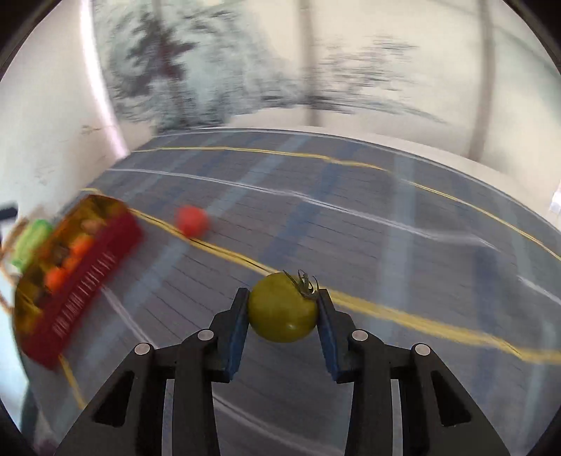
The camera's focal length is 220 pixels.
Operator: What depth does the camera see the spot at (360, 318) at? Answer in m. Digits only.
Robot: 0.143
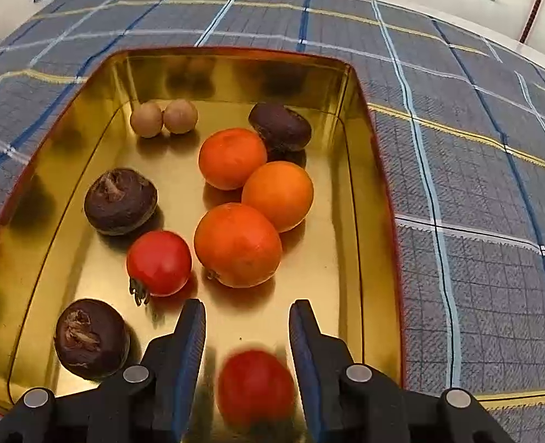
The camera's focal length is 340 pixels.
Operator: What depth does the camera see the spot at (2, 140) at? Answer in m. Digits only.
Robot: 0.197
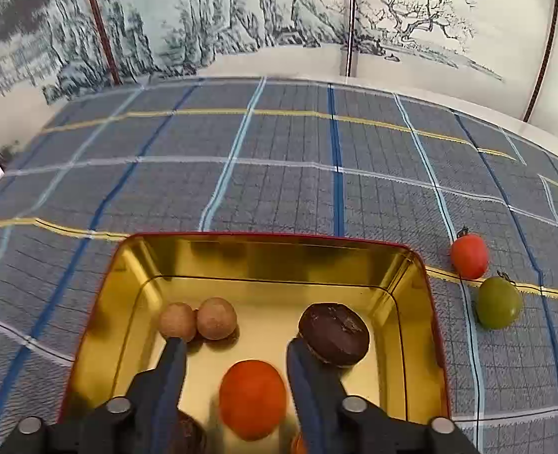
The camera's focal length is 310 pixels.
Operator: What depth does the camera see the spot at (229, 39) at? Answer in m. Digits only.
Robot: 0.526
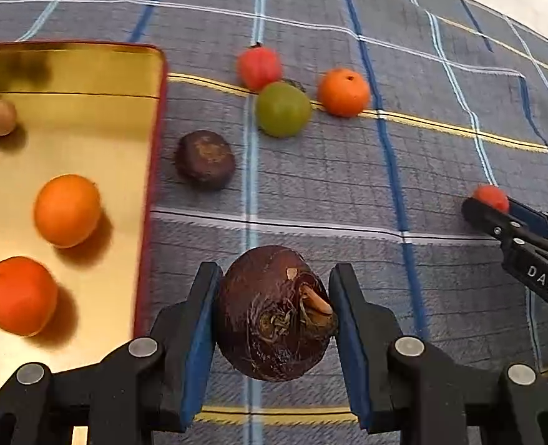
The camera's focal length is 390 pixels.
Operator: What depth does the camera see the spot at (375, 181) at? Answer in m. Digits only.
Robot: 0.259
